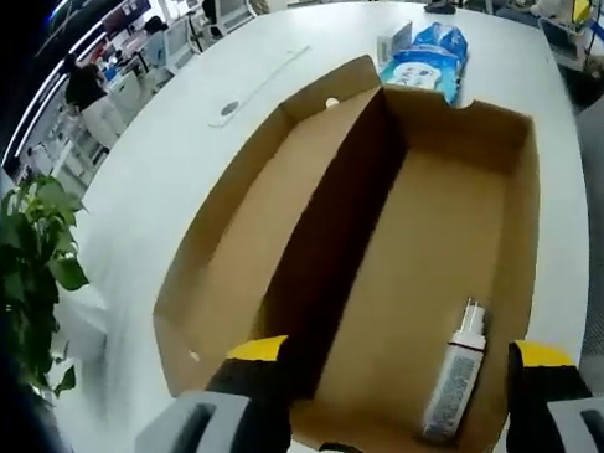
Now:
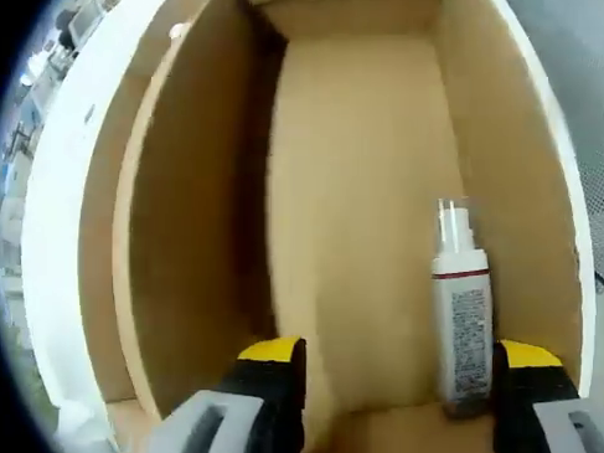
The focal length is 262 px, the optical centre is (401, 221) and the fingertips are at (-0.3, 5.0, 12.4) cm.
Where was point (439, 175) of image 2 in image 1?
[477, 281]
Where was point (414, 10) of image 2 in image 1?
[499, 154]
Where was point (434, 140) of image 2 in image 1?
[483, 255]
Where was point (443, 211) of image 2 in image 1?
[469, 306]
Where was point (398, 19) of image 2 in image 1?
[486, 157]
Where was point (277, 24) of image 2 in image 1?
[404, 132]
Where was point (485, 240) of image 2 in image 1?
[489, 332]
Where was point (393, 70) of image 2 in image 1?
[473, 195]
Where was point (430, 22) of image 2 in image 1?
[507, 167]
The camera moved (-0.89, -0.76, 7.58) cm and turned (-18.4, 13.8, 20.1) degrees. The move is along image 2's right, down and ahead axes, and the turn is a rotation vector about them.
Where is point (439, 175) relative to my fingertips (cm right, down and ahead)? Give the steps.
Match in image 1: (477, 281)
Lens distortion: too large to triangulate
Estimated depth: about 16.2 cm
Right of the camera = (x - centre x) * depth / focal length = (439 - 401) * 16.2 / 262 = 2.3 cm
Down from the camera = (y - centre y) * depth / focal length = (175 - 221) * 16.2 / 262 = -2.8 cm
From the fingertips = (right, down, depth) - fingertips = (2.3, -2.8, 16.2) - (-0.3, 5.0, 12.4) = (2.6, -7.8, 3.8) cm
Between the fingers? no
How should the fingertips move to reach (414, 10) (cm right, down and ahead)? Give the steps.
Match in image 1: (499, 154)
Lens distortion: too large to triangulate
Estimated depth: about 15.8 cm
Right of the camera: about 1.0 cm
Down from the camera: about -16.8 cm
From the fingertips = (right, down, depth) - fingertips = (1.0, -16.8, 15.8) - (-0.3, 5.0, 12.4) = (1.3, -21.8, 3.4) cm
Between the fingers? no
